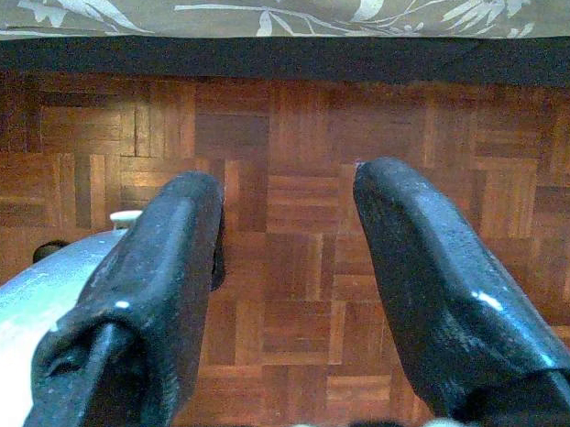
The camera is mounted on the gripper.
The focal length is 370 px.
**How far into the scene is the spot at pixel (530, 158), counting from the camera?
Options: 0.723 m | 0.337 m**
0.723 m

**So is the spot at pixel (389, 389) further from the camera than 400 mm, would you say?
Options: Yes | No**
Yes

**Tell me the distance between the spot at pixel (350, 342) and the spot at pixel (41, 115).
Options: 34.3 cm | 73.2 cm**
73.2 cm

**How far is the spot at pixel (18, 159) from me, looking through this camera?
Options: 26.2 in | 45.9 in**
26.2 in

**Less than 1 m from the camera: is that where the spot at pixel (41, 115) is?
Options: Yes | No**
Yes

